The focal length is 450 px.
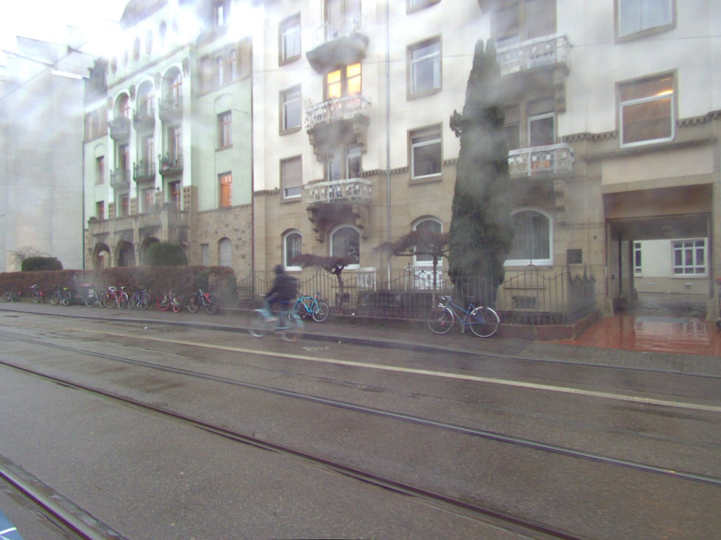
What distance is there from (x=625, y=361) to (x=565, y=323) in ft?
8.15

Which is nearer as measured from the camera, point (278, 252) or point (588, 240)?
point (588, 240)

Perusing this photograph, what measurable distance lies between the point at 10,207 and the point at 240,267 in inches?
1561

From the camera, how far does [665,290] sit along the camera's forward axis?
34.3 m

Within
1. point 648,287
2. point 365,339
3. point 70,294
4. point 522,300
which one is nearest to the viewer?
point 365,339

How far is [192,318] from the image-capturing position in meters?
15.6

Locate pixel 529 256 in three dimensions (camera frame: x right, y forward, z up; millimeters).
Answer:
(5993, 16568, 486)

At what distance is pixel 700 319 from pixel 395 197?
10.9 m

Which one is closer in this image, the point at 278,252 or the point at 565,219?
the point at 565,219

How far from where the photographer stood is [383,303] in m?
15.7

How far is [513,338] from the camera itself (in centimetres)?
1059

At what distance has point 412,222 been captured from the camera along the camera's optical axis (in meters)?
18.9

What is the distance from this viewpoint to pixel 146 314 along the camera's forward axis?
17.9 metres

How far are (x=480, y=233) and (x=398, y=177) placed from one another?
831 centimetres

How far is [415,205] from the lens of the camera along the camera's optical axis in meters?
18.7

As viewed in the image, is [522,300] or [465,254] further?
[522,300]

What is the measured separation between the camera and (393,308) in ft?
48.6

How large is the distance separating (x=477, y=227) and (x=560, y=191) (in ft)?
15.7

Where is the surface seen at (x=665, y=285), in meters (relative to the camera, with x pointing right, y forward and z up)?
(21.96, 34.27, -1.10)

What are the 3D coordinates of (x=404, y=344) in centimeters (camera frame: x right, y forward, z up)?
(97, 999, -159)

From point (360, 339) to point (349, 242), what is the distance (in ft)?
45.8

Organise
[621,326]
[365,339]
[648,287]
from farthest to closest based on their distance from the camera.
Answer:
1. [648,287]
2. [621,326]
3. [365,339]

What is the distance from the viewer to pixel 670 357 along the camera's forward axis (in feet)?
28.0
